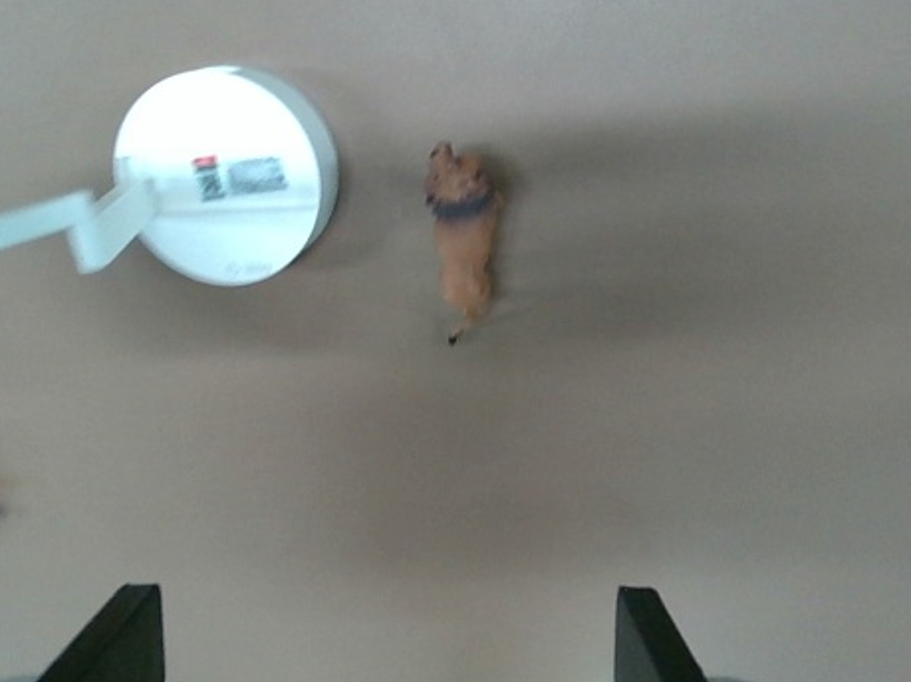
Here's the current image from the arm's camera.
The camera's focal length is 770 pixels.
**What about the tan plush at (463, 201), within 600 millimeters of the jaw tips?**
Yes.

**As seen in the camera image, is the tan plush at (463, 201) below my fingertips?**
No.

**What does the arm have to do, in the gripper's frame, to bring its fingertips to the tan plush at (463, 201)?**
Right 21 millimeters, up 98 millimeters, forward 210 millimeters.

